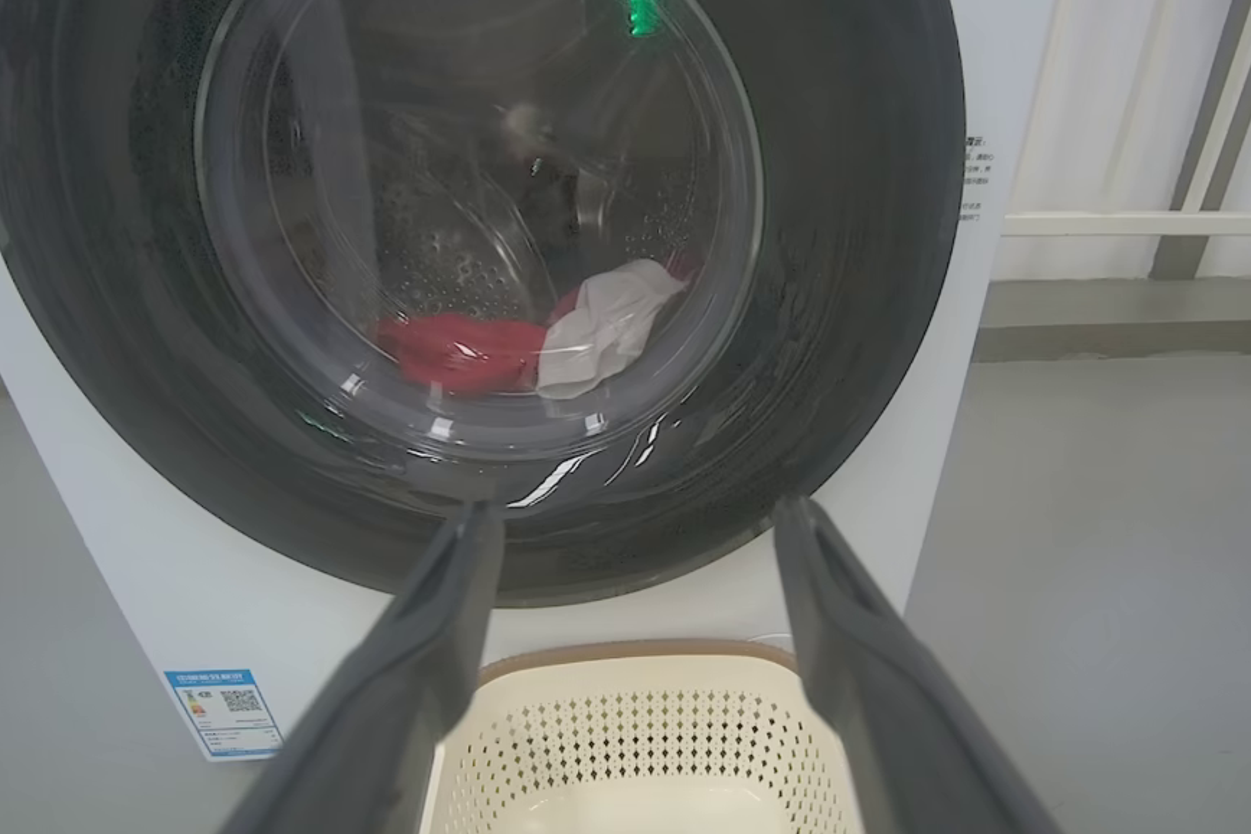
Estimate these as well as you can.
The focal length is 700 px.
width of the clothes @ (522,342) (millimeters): 57
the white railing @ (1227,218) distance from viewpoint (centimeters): 125.0
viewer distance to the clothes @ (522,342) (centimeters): 51.0
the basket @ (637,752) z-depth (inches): 23.0
